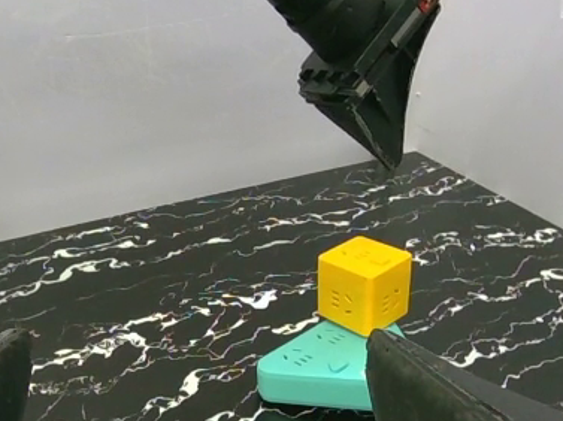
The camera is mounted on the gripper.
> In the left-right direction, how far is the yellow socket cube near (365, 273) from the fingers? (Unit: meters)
0.135 m right.
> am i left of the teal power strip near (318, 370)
Yes.
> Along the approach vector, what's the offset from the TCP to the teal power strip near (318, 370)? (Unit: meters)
Roughly 0.159 m.
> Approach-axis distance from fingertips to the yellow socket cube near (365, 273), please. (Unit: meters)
Roughly 0.224 m.
